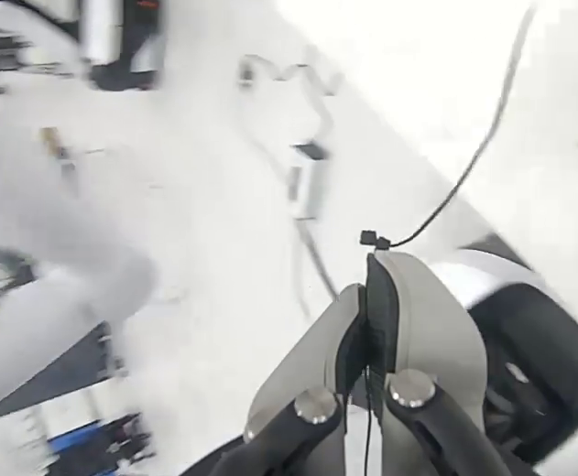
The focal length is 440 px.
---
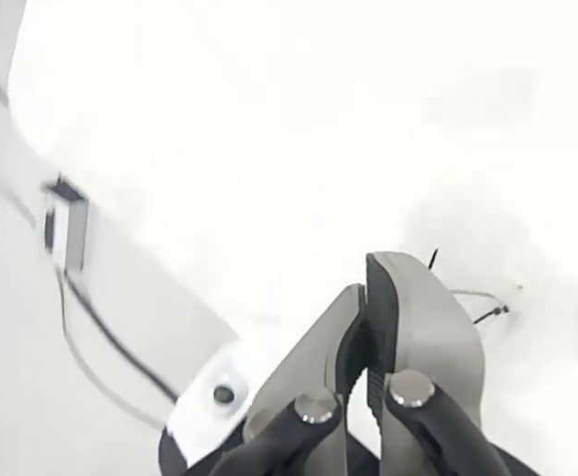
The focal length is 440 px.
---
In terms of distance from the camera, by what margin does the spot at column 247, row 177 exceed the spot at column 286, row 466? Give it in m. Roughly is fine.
0.3 metres.
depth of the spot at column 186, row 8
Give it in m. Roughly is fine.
0.4 metres.
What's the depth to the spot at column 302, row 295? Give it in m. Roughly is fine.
0.4 metres.
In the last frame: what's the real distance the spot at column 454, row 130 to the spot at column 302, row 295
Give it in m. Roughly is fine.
0.2 metres.
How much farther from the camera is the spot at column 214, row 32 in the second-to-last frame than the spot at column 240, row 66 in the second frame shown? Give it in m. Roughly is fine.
1.8 metres.
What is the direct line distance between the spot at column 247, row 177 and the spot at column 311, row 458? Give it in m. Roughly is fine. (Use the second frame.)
0.3 metres.
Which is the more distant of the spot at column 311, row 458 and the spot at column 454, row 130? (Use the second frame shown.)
The spot at column 454, row 130.
